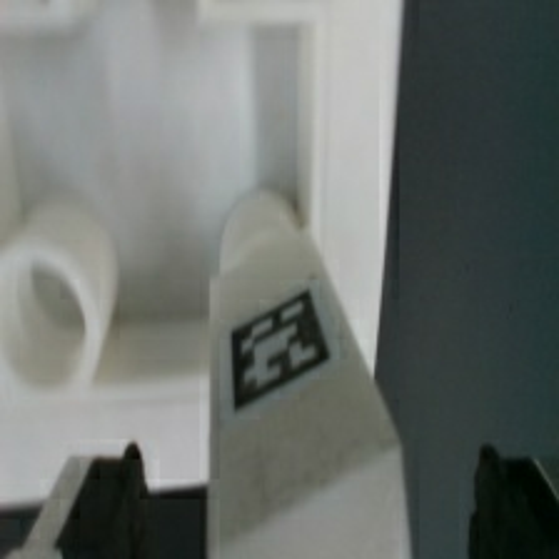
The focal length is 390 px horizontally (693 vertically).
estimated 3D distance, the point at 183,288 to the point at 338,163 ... 6.6 cm
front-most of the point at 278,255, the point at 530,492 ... the point at 530,492
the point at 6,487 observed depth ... 12.7 cm
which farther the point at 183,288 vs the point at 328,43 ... the point at 183,288
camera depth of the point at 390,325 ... 17.0 cm
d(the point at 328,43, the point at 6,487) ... 12.8 cm
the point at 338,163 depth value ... 11.9 cm
